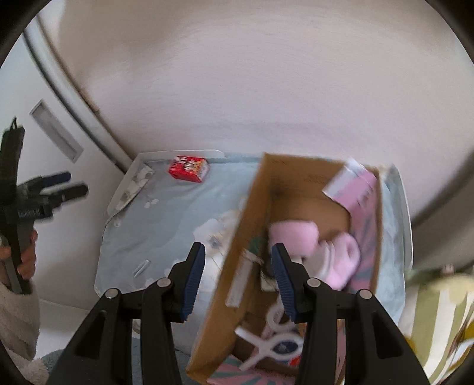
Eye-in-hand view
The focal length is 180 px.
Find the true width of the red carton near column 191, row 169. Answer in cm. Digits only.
5.5
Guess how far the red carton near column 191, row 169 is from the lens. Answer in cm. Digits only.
38.2
